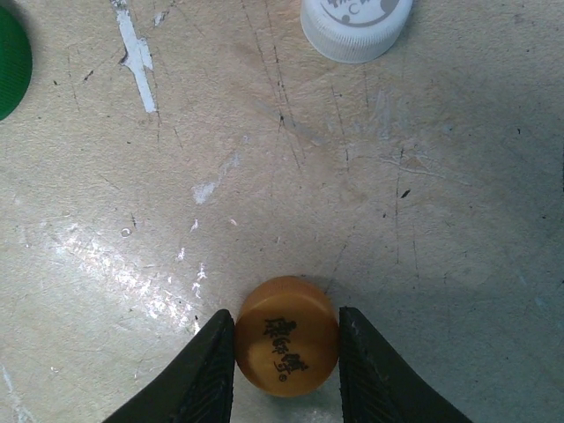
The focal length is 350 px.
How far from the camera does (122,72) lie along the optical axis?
104 millimetres

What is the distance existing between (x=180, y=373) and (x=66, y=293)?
0.064 meters

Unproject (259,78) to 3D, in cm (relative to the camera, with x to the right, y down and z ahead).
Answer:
(-0.7, -3.9, 10.3)

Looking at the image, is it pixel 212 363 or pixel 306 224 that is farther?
pixel 306 224

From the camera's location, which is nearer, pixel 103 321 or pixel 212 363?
pixel 212 363

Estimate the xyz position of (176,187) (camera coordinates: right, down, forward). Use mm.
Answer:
(-32, -7, 104)

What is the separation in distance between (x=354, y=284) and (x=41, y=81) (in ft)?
0.371

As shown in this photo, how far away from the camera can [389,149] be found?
102mm

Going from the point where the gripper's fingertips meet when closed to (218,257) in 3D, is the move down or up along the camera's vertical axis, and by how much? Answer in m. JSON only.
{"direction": "up", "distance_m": 0.018}

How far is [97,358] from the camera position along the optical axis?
4.11 inches

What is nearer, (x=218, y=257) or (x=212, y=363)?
(x=212, y=363)

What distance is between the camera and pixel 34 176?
10.5 cm

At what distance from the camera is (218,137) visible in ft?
0.338

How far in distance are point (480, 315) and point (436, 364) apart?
19 mm

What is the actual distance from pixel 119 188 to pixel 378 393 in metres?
0.088

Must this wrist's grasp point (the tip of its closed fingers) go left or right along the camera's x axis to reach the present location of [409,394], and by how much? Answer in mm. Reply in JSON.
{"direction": "right", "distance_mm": 19}

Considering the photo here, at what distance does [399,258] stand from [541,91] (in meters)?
0.065

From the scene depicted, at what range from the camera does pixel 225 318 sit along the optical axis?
0.085 m

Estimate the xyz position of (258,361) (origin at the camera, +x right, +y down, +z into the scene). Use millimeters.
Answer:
(-6, 41, 92)

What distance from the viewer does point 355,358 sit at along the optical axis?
7.6cm

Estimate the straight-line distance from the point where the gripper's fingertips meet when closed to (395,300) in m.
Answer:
0.033

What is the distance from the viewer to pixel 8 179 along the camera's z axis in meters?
0.105

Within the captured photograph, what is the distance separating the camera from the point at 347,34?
91 mm

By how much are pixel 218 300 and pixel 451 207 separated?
7.5cm

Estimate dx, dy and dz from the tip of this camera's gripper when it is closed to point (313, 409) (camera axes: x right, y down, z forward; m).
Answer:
(0.008, 0.027, 0.007)
